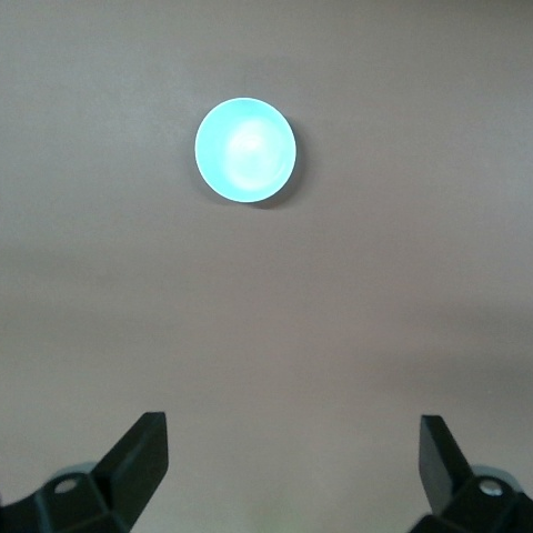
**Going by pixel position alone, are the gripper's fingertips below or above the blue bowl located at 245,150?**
In the image, the gripper's fingertips are below the blue bowl located at 245,150.

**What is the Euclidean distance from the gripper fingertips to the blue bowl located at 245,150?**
Straight-line range from the fingertips to the blue bowl located at 245,150: 44.0 cm.

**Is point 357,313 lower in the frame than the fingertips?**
No.

